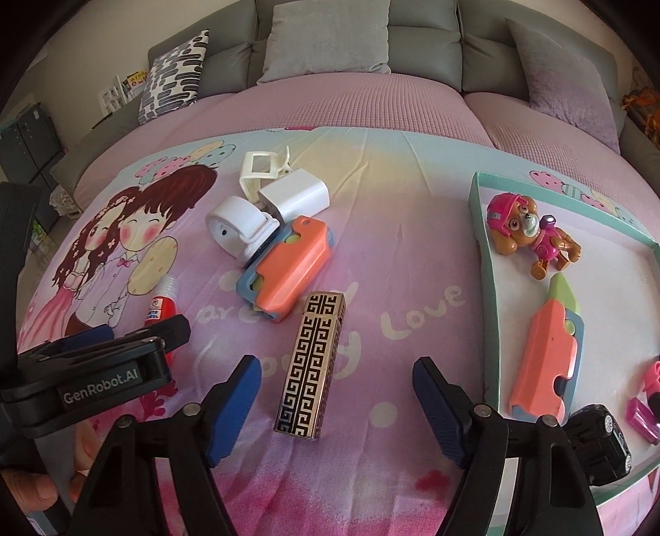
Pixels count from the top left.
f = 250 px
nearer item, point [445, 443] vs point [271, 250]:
Point [445, 443].
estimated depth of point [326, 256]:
16.2 cm.
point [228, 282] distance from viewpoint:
17.2 cm.
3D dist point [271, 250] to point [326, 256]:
3.5 cm.
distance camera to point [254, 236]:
14.1 cm.
